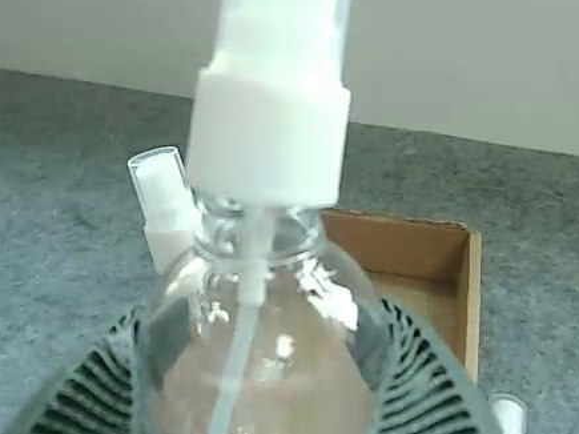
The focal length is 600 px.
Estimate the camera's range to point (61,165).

The camera is 0.473 m from point (61,165).

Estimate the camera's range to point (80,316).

The camera is 0.346 m from point (80,316).

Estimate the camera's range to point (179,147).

The camera is 0.488 m from point (179,147).

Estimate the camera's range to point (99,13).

The camera is 0.544 m from point (99,13).

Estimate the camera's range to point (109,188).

The camera is 0.446 m from point (109,188).

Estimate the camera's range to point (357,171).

The camera is 0.450 m from point (357,171).

